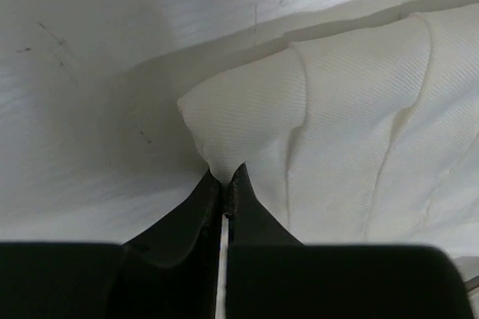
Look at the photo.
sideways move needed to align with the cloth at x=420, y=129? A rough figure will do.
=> For the cloth at x=420, y=129: 7 centimeters right.
